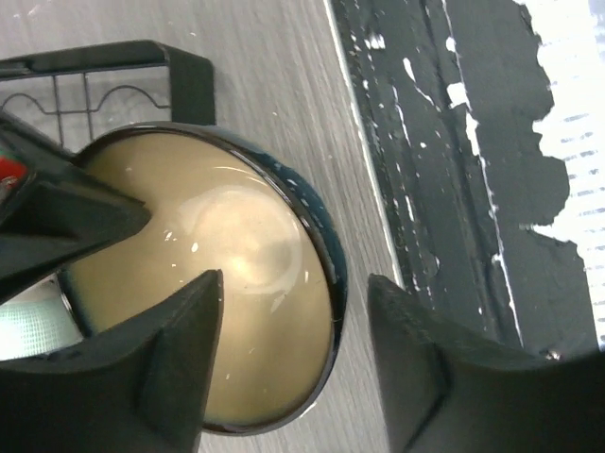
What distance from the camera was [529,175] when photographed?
0.794ft

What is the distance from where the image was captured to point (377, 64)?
26.6 centimetres

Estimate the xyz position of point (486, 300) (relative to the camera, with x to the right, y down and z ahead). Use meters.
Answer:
(0.120, 0.048, 0.266)

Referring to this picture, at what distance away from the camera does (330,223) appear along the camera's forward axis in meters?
0.136

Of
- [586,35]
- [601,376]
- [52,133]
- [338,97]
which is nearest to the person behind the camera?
[601,376]

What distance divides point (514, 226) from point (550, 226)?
0.019 meters

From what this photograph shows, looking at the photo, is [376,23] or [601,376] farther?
[376,23]

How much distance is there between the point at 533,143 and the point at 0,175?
0.254 metres

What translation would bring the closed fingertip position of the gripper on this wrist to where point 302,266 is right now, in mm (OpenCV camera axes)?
(3, -2, 23)

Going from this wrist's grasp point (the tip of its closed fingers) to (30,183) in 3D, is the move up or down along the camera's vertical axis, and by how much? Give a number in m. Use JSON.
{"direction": "up", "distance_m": 0.030}

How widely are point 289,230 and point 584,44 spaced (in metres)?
0.193

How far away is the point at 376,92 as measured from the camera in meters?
0.270

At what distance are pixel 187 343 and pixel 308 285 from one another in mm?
73

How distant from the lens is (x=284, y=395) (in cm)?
15.5

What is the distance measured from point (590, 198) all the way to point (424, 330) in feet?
0.666

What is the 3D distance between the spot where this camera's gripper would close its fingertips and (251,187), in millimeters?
51

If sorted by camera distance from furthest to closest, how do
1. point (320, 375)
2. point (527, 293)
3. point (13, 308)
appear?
point (13, 308)
point (527, 293)
point (320, 375)

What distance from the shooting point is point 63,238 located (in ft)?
0.472

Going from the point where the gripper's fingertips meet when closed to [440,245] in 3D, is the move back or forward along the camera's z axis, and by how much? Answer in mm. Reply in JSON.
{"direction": "forward", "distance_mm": 122}

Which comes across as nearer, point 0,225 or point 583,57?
point 0,225

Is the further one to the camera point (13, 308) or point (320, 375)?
point (13, 308)

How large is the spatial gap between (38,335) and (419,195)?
32.8 cm

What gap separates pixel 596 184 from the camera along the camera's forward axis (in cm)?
23.0

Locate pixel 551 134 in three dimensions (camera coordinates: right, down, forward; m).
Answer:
(0.143, -0.053, 0.234)

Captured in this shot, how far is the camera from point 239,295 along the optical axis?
19.9 cm

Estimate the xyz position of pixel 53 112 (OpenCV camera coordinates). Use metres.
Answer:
(-0.218, -0.100, 0.354)

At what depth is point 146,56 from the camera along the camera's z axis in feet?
0.955
